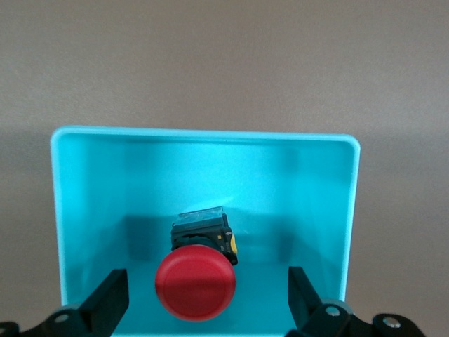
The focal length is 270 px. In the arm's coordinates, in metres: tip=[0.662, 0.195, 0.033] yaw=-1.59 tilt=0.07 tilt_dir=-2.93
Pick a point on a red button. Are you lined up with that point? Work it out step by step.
Red button: at (195, 276)
Where the gripper would land: (209, 274)
Offset right in the picture: about -0.004 m
Offset up in the picture: about 0.019 m
Picture right, in the arm's axes = (cos(yaw), sin(yaw)) = (cos(-1.59), sin(-1.59)) = (-0.019, -1.000)
Picture up, in the arm's axes = (-sin(yaw), cos(yaw)) = (1.000, -0.019)
Move = offset right * picture right + offset up * picture up = -0.004 * (-0.019, -1.000) + 0.019 * (1.000, -0.019) = (0.019, 0.004) m
Target = tip + move = (0.662, 0.195) + (0.019, 0.004) = (0.681, 0.199) m
Length of the move = sqrt(0.019^2 + 0.004^2) = 0.019 m
Lined up (within 0.02 m)? 0.019 < 0.02, so yes
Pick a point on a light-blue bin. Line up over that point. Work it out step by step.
Light-blue bin: at (283, 186)
Where the gripper would land: (209, 274)
Offset right in the picture: about 0.053 m
Offset up in the picture: about 0.044 m
Picture right, in the arm's axes = (cos(yaw), sin(yaw)) = (cos(-1.59), sin(-1.59)) = (-0.019, -1.000)
Picture up, in the arm's axes = (-sin(yaw), cos(yaw)) = (1.000, -0.019)
Move = offset right * picture right + offset up * picture up = 0.053 * (-0.019, -1.000) + 0.044 * (1.000, -0.019) = (0.043, -0.054) m
Target = tip + move = (0.662, 0.195) + (0.043, -0.054) = (0.705, 0.141) m
Length of the move = sqrt(0.043^2 + (-0.054)^2) = 0.069 m
Lined up before moving (within 0.02 m)? 0.069 >= 0.02, so no
